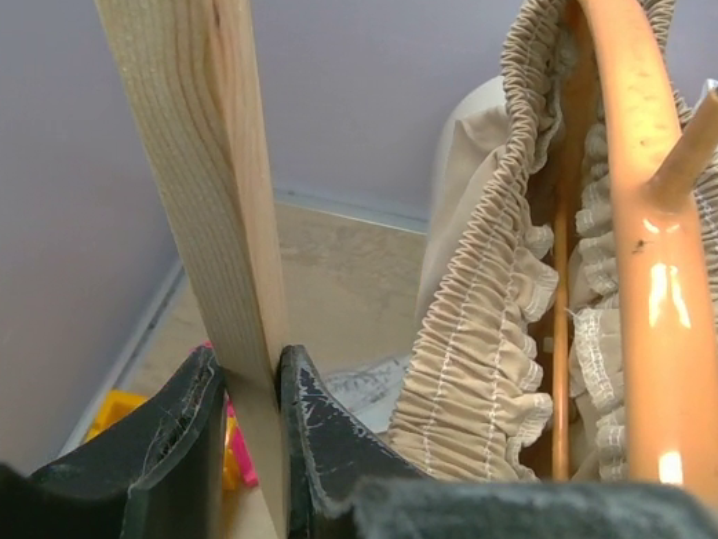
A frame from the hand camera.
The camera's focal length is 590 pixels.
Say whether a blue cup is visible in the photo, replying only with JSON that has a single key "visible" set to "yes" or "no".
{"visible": "no"}

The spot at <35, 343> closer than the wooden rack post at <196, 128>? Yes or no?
no

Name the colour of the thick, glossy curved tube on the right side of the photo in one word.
Orange

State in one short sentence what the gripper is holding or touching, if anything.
The gripper is holding a light wooden bar.

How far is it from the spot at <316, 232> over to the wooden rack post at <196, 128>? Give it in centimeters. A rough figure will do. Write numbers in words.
sixty-five centimetres

